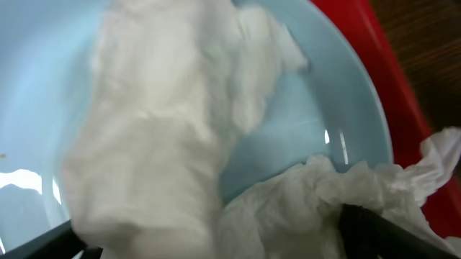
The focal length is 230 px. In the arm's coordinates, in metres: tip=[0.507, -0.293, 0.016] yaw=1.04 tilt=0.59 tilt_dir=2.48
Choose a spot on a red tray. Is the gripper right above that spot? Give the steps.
Red tray: pixel (349, 13)
Spot straight below the gripper: (227, 209)
Gap right in the picture ≈ 0.060 m
Gap up in the picture ≈ 0.094 m
Picture right, in the arm's axes = (cos(yaw), sin(yaw)) = (cos(1.04), sin(1.04)) = (0.506, 0.862)
Picture up, in the arm's axes = (-sin(yaw), cos(yaw)) = (-0.862, 0.506)
Move = gap right × picture right + gap up × picture up = 0.060 × (0.506, 0.862) + 0.094 × (-0.862, 0.506) = (-0.051, 0.099) m
Goal = tip + move = (0.507, -0.293) + (-0.051, 0.099) = (0.456, -0.194) m
Distance to move = √((-0.051)² + 0.099²) = 0.111 m
Lined up (within 0.02 m)? 0.111 ≥ 0.02, so no
